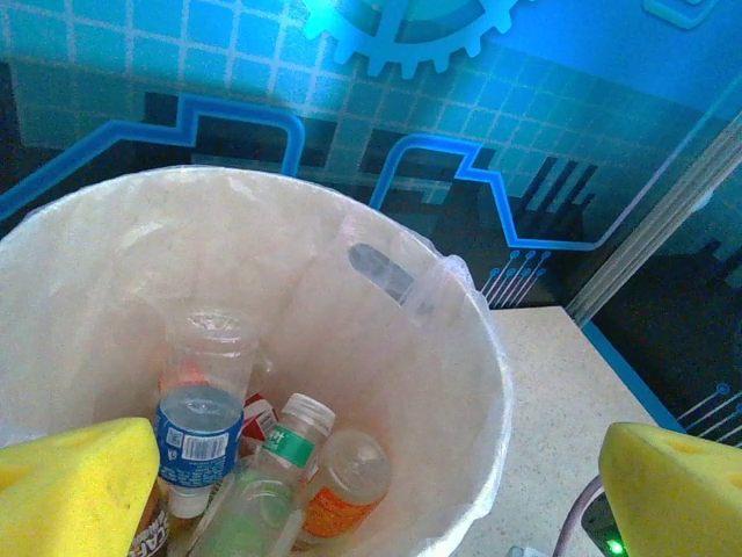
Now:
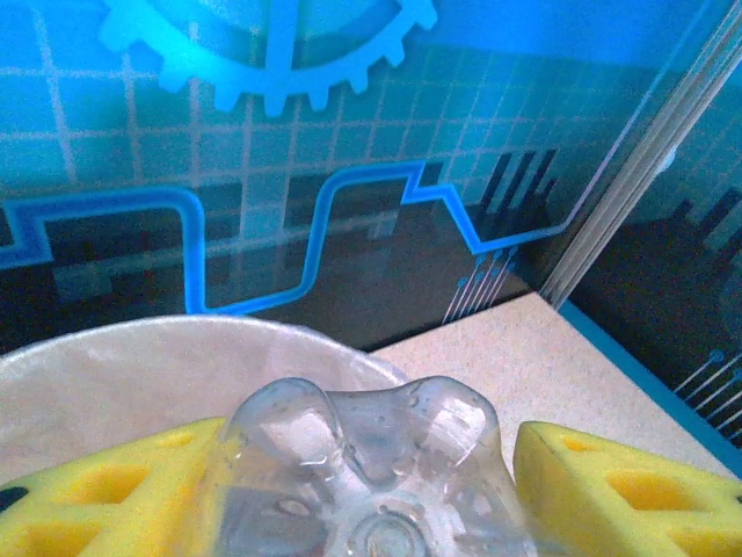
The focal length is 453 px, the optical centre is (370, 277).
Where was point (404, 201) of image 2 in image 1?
[457, 176]
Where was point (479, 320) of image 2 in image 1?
[503, 315]
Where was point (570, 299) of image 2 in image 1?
[594, 321]
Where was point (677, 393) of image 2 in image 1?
[680, 421]
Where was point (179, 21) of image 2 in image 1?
out of view
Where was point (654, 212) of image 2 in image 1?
[685, 246]
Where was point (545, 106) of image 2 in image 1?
[592, 122]
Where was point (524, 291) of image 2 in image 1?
[550, 303]
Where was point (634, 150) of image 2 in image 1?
[674, 186]
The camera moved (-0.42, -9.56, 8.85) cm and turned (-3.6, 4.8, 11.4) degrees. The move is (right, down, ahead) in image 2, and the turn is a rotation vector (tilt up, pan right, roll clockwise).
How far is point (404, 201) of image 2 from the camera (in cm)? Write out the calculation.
Match in image 1: (457, 176)
Lens distortion: small
Corrected for the turn = (457, 176) rotated by (3.6, -4.8, -11.4) degrees = (395, 135)
Shift in y = 135 − 201 = -66 px
Pixels from centre = 135 − 277 = -142 px
Depth = (focal length × move down − pixels from centre × move ahead) / shift = (453 × (-9.56) − (-142) × 8.85) / (-66) = (-4330.68 − (-1256.7)) / (-66) = -3073.98 / (-66) = 46.6 cm
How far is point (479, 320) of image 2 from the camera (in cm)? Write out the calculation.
Match in image 1: (503, 315)
Lens distortion: small
Corrected for the turn = (503, 315) rotated by (3.6, -4.8, -11.4) degrees = (465, 263)
Shift in y = 263 − 320 = -57 px
Pixels from centre = 263 − 277 = -14 px
Depth = (focal length × move down − pixels from centre × move ahead) / shift = (453 × (-9.56) − (-14) × 8.85) / (-57) = (-4330.68 − (-123.9)) / (-57) = -4206.78 / (-57) = 73.8 cm
